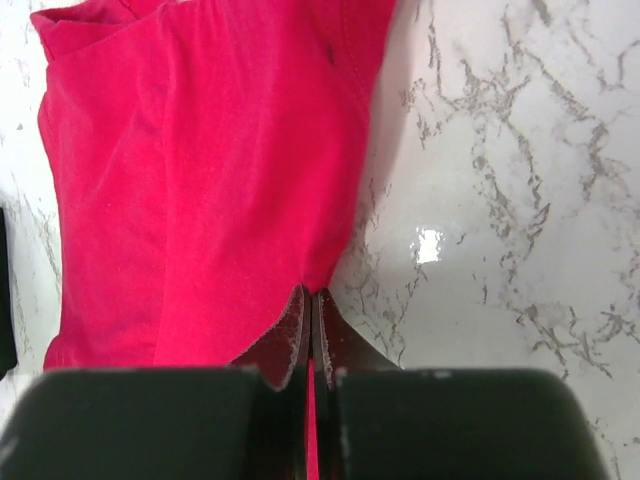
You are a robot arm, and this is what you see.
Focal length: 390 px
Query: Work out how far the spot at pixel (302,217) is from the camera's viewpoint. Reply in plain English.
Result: About 0.142 m.
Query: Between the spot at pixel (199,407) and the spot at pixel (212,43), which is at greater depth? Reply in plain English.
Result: It would be the spot at pixel (212,43).
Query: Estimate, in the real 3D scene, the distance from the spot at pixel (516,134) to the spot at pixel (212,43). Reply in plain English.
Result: Looks like 0.124 m.
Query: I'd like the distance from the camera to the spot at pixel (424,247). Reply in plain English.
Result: Estimated at 0.128 m.
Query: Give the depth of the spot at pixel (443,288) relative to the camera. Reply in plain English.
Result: Roughly 0.126 m from the viewpoint.
